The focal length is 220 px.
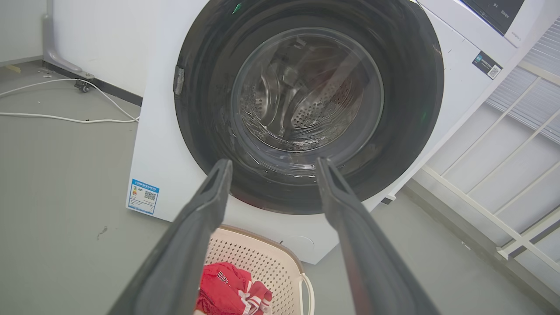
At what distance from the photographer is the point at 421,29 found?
33.2 centimetres

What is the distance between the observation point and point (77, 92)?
0.935 metres

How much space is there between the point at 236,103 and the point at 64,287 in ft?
1.750

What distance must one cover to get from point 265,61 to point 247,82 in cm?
5.5

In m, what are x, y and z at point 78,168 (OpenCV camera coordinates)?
(-0.629, 0.053, 0.653)

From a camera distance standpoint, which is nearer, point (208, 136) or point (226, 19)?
point (226, 19)

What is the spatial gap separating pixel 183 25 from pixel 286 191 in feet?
1.288

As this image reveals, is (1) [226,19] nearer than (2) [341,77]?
Yes

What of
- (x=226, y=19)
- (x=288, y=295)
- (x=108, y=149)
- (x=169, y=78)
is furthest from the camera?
(x=108, y=149)

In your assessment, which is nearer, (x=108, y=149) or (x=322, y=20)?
(x=322, y=20)

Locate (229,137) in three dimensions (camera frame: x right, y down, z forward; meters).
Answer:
(-0.105, -0.031, 0.467)

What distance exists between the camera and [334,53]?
40.7 cm

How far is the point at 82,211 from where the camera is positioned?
560 millimetres

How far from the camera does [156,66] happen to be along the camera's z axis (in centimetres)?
39.8

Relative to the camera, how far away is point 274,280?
0.587 m

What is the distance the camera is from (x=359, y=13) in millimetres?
336

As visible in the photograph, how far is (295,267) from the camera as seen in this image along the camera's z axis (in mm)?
550

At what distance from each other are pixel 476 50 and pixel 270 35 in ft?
1.276

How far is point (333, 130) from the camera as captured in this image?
524mm

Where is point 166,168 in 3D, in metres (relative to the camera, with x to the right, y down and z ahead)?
(-0.271, 0.040, 0.519)

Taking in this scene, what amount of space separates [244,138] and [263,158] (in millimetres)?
67

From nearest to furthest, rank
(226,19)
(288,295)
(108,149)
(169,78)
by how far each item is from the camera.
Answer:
1. (226,19)
2. (169,78)
3. (288,295)
4. (108,149)

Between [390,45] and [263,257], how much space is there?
57.2cm
